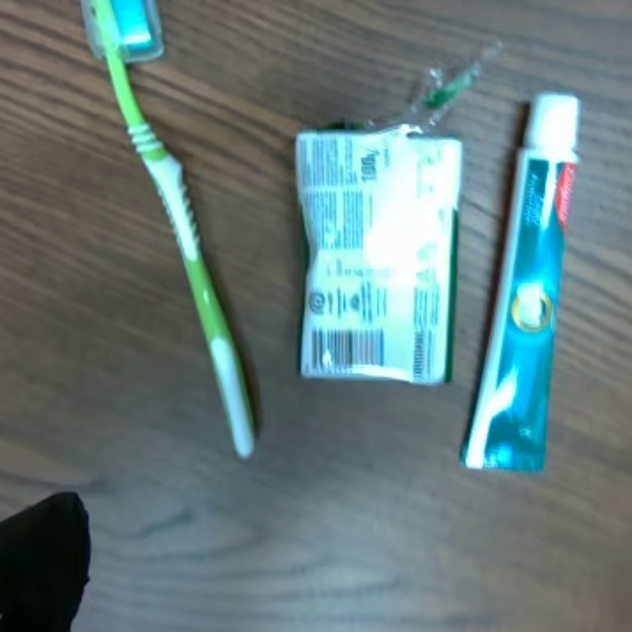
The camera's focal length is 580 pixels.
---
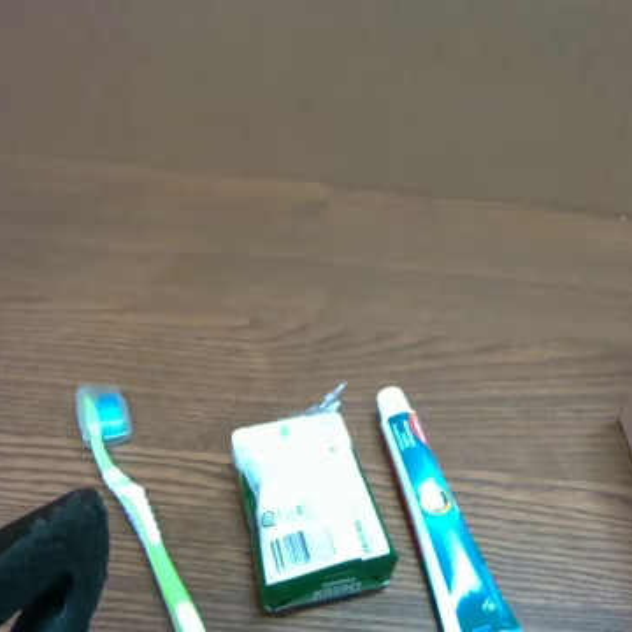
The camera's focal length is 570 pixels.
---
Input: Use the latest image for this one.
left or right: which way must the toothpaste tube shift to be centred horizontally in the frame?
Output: left
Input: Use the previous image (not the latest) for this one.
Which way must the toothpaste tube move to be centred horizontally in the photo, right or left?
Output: left
